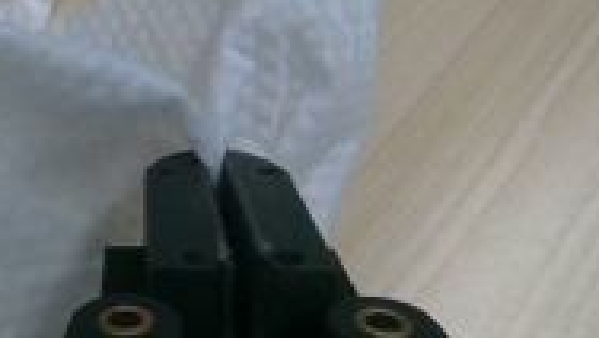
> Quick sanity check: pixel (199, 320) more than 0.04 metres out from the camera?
yes
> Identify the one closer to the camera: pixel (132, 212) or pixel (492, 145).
pixel (132, 212)
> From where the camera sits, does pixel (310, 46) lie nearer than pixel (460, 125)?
yes
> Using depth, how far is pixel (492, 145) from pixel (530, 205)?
0.017 metres
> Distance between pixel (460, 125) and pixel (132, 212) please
0.091 metres
